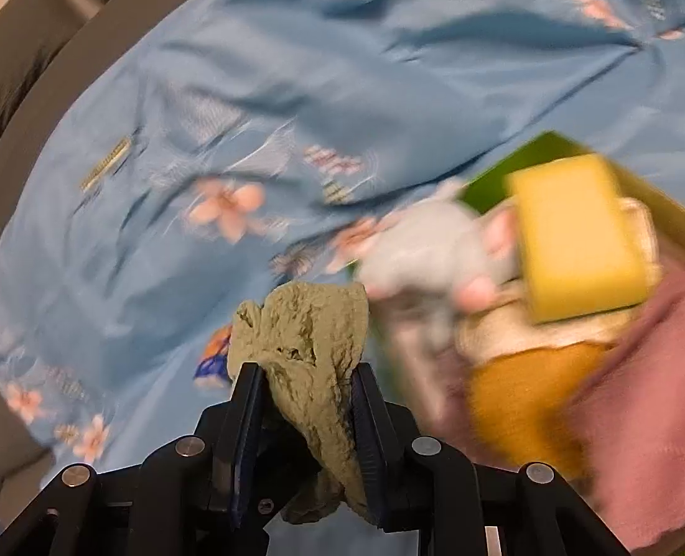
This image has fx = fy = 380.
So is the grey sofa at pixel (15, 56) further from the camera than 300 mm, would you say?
Yes.
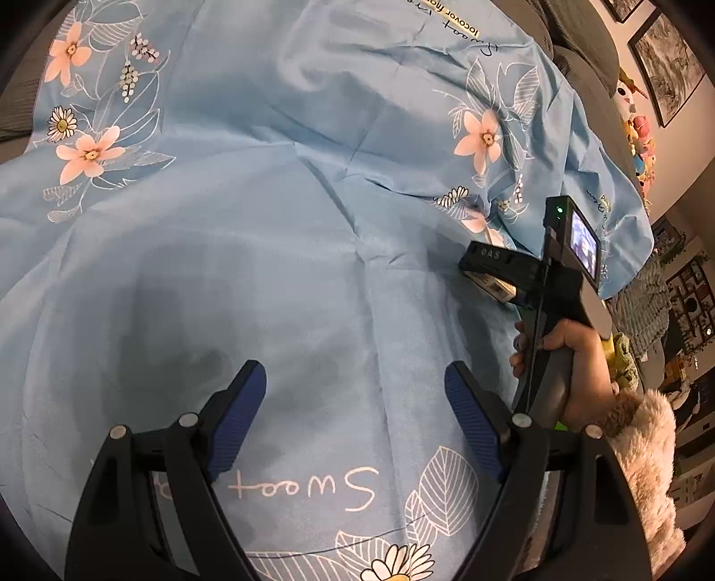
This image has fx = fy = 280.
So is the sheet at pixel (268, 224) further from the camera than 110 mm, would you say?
Yes.
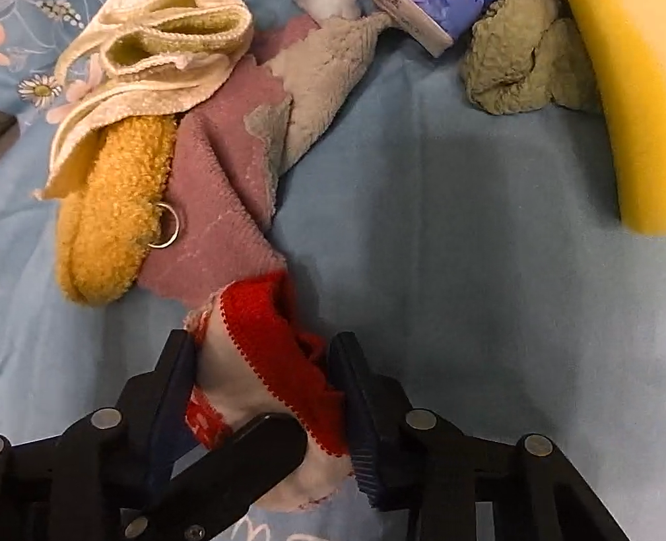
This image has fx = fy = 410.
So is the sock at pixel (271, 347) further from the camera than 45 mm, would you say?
Yes.
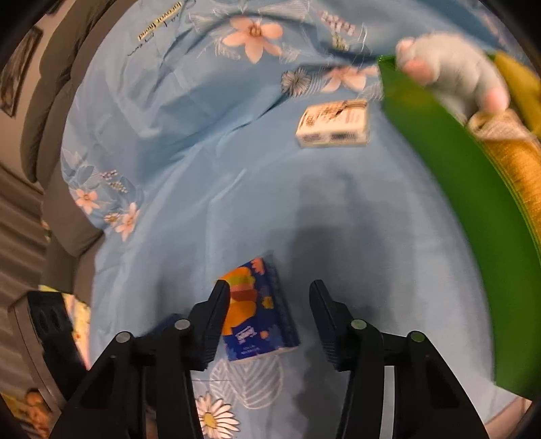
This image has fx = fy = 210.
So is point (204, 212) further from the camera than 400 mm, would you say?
No.
